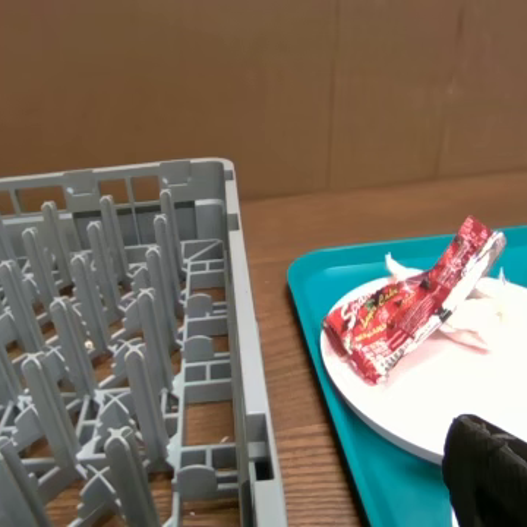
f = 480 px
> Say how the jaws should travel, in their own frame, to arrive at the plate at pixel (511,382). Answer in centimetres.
right by 18.9, down by 13.0, forward by 17.0
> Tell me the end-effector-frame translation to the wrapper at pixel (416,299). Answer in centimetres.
right by 13.4, down by 9.1, forward by 20.9
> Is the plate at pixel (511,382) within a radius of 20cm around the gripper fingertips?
no
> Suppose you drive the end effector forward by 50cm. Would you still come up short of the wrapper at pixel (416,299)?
no
